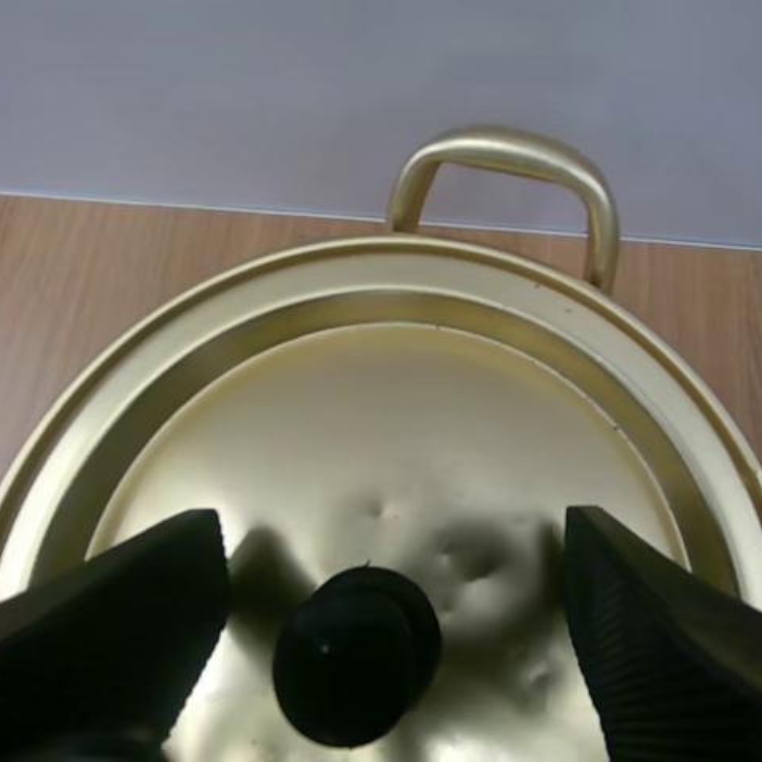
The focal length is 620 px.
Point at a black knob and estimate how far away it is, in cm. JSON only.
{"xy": [357, 654], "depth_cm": 9.8}
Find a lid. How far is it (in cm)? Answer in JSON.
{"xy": [421, 413], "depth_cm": 13.5}
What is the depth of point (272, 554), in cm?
12.7
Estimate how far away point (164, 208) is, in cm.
22.9
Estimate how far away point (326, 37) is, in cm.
14.1
